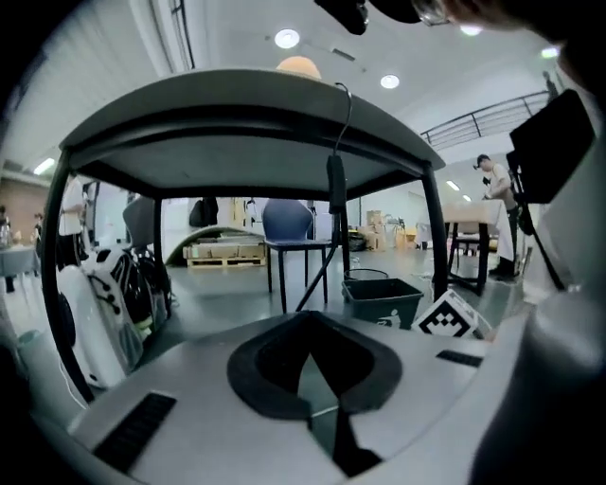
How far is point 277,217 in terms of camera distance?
3.758ft

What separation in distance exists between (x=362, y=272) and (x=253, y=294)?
0.831m

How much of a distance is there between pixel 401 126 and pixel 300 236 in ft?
3.430

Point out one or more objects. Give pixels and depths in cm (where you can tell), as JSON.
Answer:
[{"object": "black cord", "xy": [335, 180]}, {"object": "blue chair", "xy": [288, 227], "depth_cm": 117.5}, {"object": "point", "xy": [308, 319]}]

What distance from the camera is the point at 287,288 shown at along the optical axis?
4.002ft

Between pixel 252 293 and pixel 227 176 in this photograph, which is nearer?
pixel 227 176

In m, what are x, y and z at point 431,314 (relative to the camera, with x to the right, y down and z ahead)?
(0.169, 0.095, 0.145)

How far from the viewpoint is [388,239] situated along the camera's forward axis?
389.9cm

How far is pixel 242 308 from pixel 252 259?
1231 millimetres

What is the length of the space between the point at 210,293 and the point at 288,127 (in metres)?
1.284

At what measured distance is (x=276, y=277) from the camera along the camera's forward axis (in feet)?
4.957

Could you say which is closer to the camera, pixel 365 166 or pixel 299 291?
pixel 365 166

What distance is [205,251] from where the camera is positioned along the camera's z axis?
1843 mm

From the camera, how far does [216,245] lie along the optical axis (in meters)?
1.897

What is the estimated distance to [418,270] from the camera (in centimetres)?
160.4

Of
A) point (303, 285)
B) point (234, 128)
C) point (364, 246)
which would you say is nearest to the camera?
point (234, 128)

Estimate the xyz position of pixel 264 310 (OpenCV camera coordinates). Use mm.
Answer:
(-261, 429, 851)

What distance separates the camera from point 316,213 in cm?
401.5
